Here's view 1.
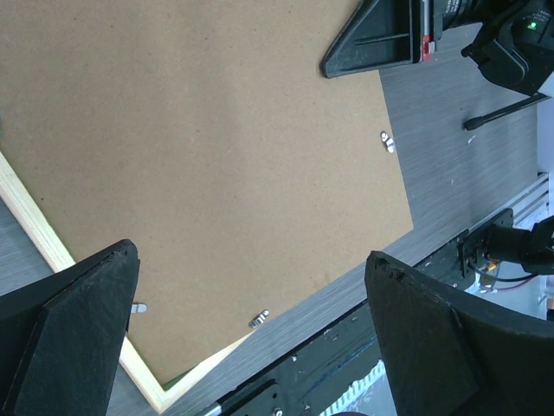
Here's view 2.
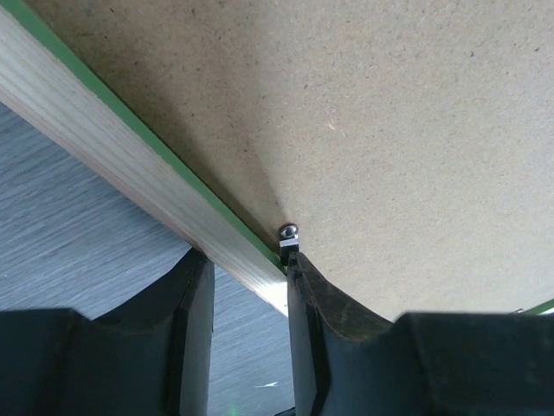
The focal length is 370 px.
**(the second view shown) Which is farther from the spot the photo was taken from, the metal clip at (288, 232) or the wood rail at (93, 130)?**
The metal clip.

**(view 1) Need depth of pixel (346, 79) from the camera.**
33.9 centimeters.

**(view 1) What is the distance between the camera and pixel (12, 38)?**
22.6 centimeters.

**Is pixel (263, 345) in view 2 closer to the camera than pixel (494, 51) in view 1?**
Yes.

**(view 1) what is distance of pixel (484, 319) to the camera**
7.9 centimeters.

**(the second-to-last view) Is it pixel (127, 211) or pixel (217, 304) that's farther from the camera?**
Pixel (217, 304).

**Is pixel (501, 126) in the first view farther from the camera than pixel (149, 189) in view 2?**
Yes.

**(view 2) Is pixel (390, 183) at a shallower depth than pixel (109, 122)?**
No.

